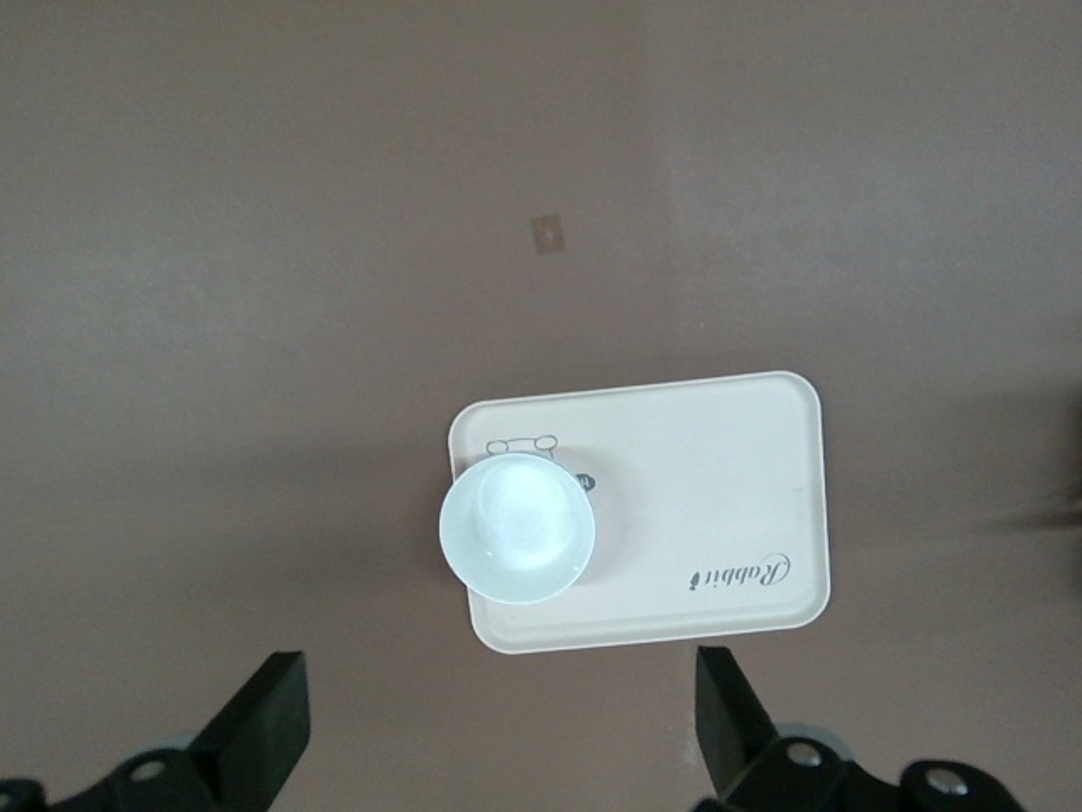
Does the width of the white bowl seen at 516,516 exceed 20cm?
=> No.
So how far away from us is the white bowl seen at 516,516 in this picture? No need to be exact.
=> The white bowl seen at 516,516 sits about 54cm away.
